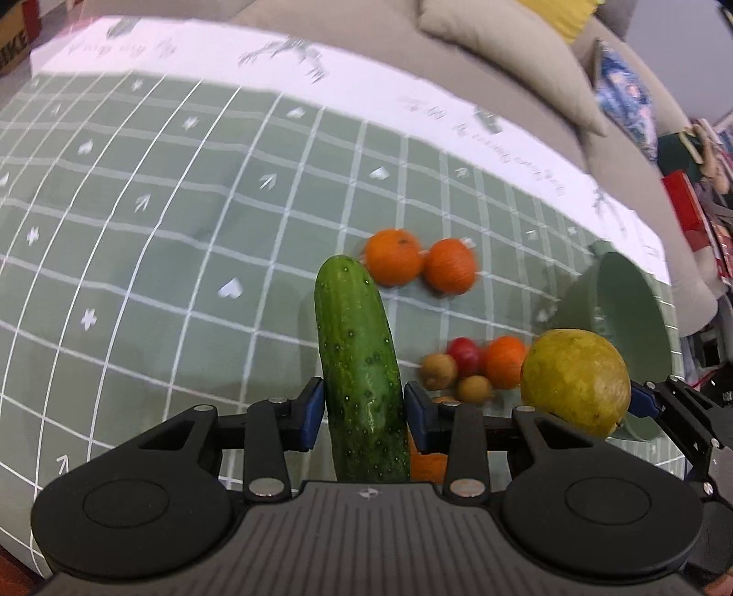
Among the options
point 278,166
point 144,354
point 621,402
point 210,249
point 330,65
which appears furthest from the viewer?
point 330,65

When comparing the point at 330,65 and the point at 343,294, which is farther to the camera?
the point at 330,65

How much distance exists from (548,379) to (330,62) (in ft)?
1.377

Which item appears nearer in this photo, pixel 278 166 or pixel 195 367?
pixel 195 367

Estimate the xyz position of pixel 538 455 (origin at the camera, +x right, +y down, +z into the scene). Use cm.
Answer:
(4.0, 3.5, 6.7)

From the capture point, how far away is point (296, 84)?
1.025 feet

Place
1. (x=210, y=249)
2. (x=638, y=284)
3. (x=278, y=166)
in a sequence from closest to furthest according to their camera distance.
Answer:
(x=210, y=249) < (x=278, y=166) < (x=638, y=284)

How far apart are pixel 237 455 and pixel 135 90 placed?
36.2 centimetres

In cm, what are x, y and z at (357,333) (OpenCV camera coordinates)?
(-0.5, 1.2, 14.8)

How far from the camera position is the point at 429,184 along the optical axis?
320mm

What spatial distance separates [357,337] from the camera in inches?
5.77

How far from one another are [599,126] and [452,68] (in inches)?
13.96

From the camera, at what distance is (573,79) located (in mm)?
487

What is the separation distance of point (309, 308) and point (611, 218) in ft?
1.800

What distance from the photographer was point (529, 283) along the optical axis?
32.4 centimetres

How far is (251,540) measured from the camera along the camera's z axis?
4.5 cm

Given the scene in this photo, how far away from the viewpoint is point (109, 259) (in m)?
0.190

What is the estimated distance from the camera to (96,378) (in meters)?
0.163

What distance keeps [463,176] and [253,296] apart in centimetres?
25.9

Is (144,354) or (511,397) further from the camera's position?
(511,397)

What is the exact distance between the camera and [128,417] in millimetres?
165

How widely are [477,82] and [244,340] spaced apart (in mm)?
528

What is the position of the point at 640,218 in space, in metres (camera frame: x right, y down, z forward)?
(0.601, -0.195, 0.556)
